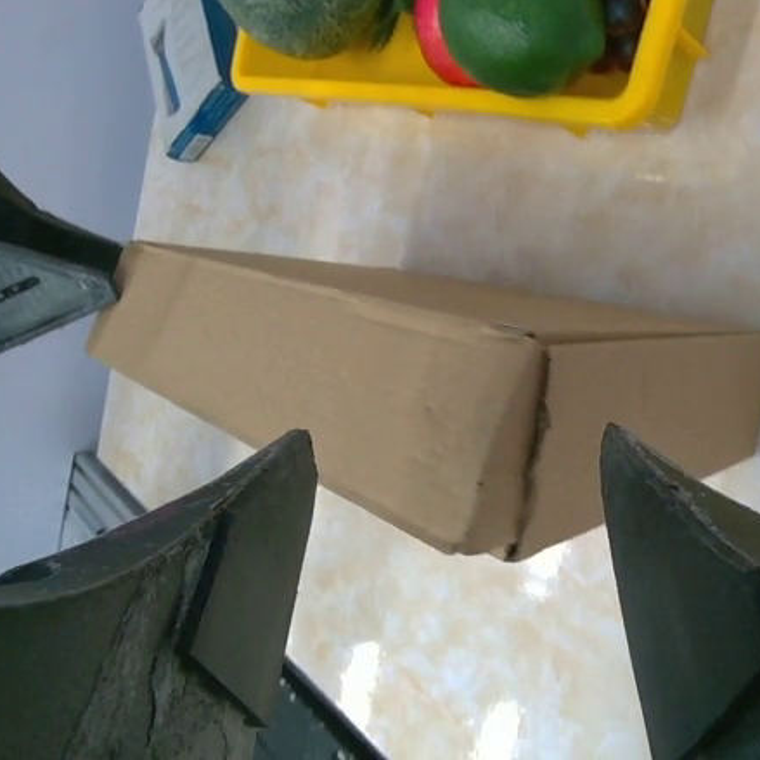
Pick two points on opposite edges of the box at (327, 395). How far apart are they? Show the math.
Actual size: about 29.9 cm
Endpoints: (95, 358), (734, 462)
Size in pixels = sqrt((734 - 95)^2 + (462 - 358)^2) = 647 px
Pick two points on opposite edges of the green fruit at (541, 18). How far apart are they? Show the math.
Actual size: about 7.6 cm
Endpoints: (439, 25), (603, 15)
Size in pixels = sqrt((603 - 439)^2 + (25 - 15)^2) = 164 px
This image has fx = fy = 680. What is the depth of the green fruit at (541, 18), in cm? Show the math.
Distance = focal length * actual size / size in pixels = 680 * 7.6 / 164 = 31.5 cm
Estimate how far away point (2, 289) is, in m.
0.317
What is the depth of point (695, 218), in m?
0.344
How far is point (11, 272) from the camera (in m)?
0.314
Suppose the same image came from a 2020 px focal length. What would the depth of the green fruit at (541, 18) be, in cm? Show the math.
Distance = focal length * actual size / size in pixels = 2020 * 7.6 / 164 = 93.6 cm
